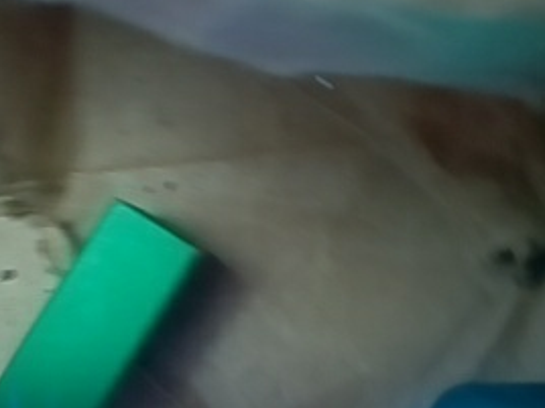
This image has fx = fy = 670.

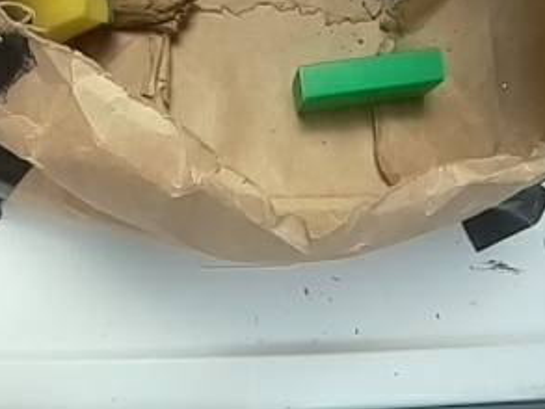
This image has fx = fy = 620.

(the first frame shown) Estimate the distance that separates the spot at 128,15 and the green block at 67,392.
3.0 inches.
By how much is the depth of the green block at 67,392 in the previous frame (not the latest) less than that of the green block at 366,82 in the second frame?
7.2 inches.
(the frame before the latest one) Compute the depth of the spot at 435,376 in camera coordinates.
4.8 inches.
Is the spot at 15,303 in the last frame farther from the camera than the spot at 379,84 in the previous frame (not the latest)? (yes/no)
Yes.
